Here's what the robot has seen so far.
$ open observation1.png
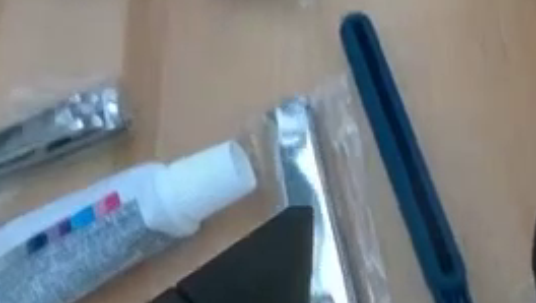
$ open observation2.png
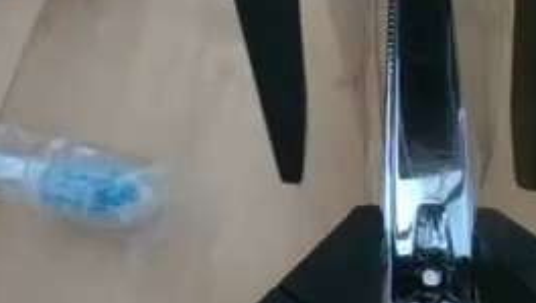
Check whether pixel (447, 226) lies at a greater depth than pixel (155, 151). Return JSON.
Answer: {"answer": false}
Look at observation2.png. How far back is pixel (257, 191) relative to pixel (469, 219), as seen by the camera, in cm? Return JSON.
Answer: {"answer_cm": 12.6}
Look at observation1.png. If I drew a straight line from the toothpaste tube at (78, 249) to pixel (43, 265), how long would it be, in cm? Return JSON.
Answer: {"answer_cm": 1.1}
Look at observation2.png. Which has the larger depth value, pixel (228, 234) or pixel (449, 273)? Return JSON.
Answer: {"answer": "pixel (228, 234)"}
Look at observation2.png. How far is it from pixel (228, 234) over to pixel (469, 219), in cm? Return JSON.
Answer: {"answer_cm": 12.6}
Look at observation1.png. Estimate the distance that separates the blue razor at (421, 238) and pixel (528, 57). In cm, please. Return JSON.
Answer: {"answer_cm": 6.4}
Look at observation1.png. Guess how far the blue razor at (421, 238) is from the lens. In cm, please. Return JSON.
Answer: {"answer_cm": 17.1}
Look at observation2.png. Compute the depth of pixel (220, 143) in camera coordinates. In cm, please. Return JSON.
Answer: {"answer_cm": 23.9}
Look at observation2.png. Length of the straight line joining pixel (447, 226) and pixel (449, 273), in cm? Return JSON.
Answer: {"answer_cm": 0.7}
